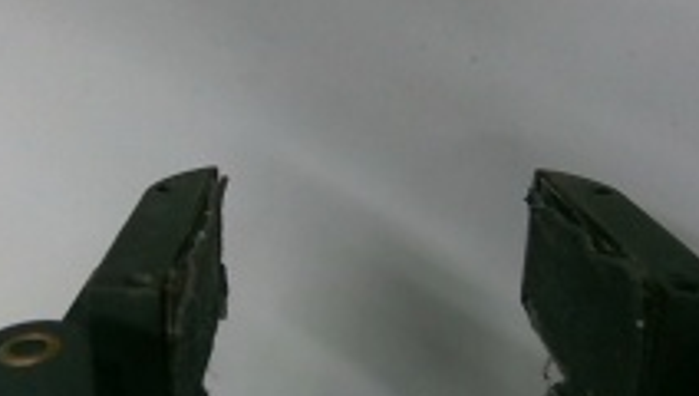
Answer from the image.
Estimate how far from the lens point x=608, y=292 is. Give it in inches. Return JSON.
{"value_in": 3.1}
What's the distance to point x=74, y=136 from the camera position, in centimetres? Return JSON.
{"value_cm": 14.3}
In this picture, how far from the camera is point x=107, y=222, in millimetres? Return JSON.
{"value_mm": 139}
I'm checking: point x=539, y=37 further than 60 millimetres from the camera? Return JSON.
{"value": true}
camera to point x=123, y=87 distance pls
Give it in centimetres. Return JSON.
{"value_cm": 14.5}
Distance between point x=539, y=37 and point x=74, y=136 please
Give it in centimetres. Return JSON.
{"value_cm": 9.5}
